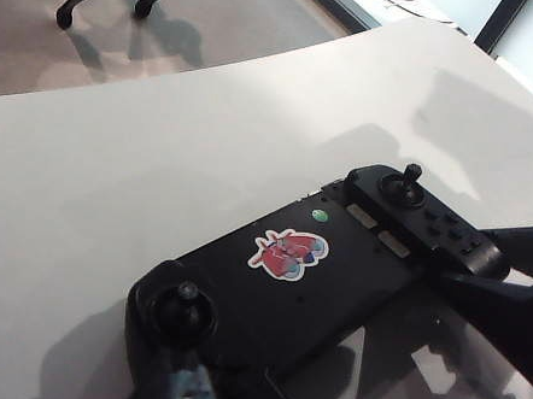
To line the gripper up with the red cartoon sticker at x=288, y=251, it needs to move 4.3 centimetres right.
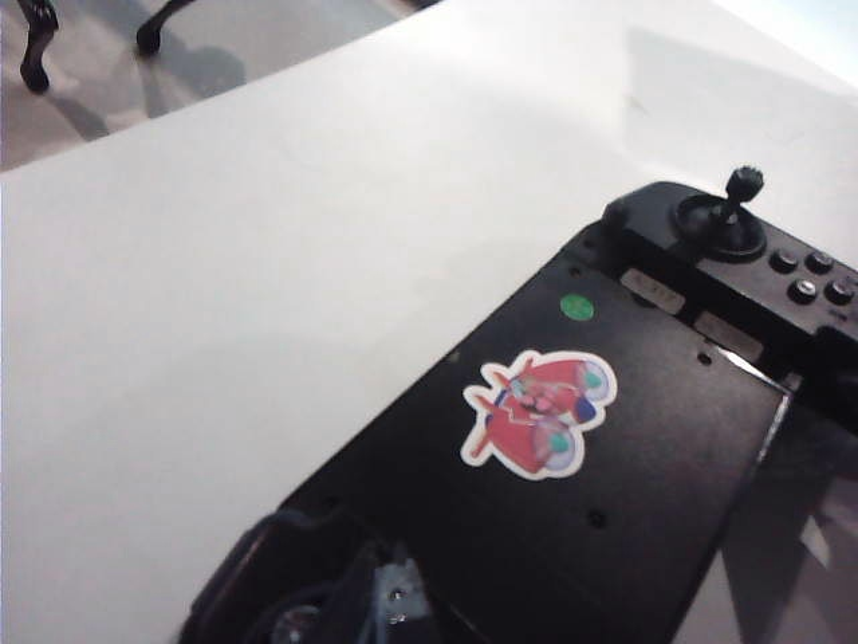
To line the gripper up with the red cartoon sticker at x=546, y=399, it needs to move 3.7 centimetres right.
